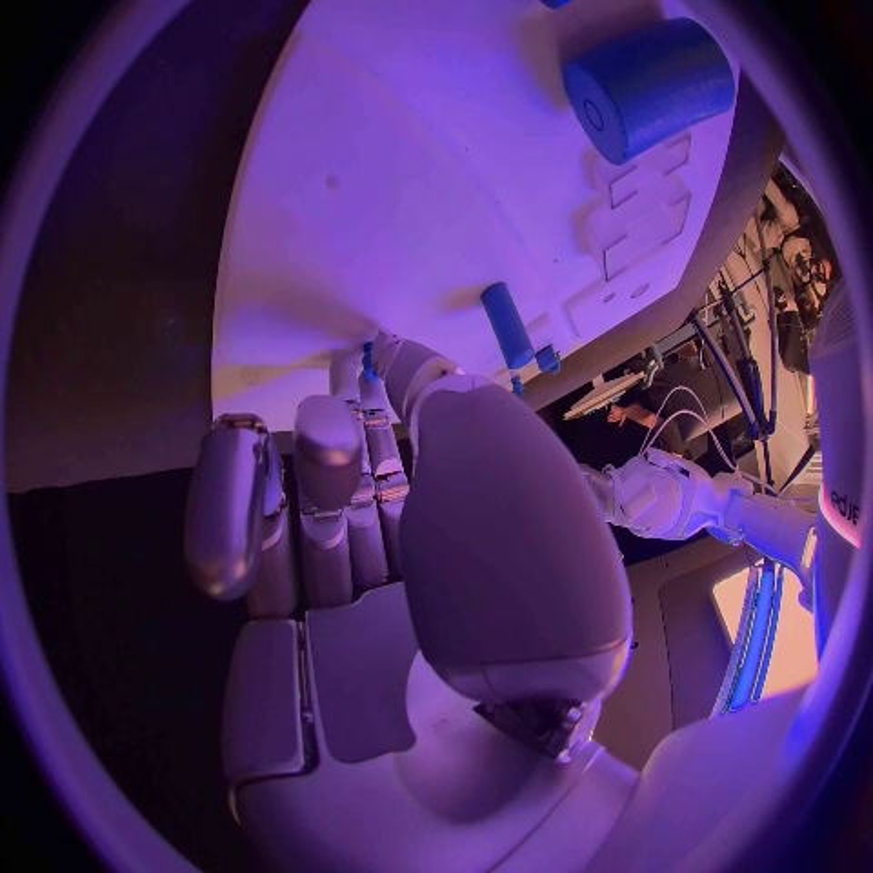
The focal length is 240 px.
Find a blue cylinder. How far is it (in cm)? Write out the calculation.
Location: (501, 310)
Endpoints: (492, 287), (523, 364)
Size in the image = √((523 - 492)² + (364 - 287)²) = 83 px
Actual size ≈ 3.8 cm
Depth = focal length · actual size / size in the image = 240 · 3.8 / 83 = 11.0 cm
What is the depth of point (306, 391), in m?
0.15
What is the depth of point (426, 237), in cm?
8.8
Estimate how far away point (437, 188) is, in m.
0.07
